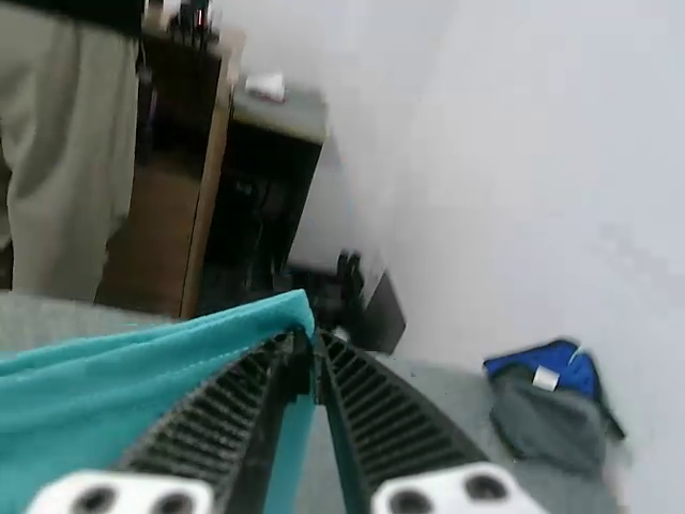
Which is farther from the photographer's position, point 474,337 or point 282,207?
point 282,207

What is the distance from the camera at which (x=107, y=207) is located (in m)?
0.901

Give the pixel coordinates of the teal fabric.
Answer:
(128, 396)

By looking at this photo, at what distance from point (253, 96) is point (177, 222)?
1.493ft

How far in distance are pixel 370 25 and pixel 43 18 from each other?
1004 millimetres

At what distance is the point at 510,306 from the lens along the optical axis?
2.998 ft

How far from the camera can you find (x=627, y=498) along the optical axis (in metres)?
0.601

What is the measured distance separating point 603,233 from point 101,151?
81.9 centimetres

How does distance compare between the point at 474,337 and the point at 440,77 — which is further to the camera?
the point at 440,77

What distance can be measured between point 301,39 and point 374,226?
2.183ft

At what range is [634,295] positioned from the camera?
2.165 feet

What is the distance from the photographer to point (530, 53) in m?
1.011

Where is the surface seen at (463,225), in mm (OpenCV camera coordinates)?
(303, -58, 1144)

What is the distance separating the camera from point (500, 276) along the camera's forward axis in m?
0.964

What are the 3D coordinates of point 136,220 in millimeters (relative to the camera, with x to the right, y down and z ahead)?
(-463, -70, 1134)

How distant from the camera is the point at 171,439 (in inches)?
3.44

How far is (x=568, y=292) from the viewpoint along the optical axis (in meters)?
0.776

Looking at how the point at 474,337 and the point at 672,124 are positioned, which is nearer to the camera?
the point at 672,124
